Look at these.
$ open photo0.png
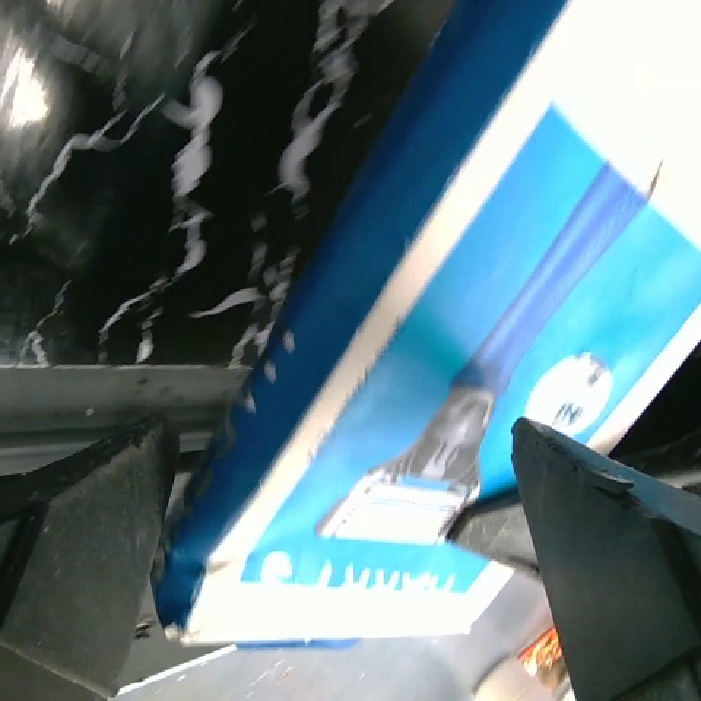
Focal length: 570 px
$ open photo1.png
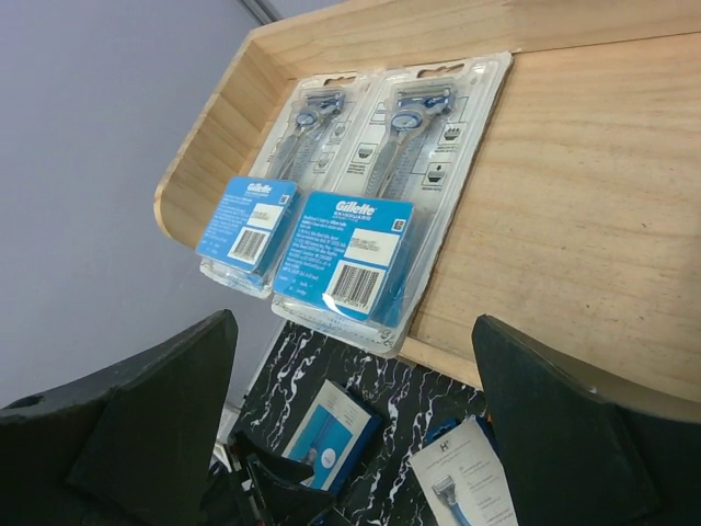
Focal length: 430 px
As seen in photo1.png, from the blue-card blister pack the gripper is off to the right.
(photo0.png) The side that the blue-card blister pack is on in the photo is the right.
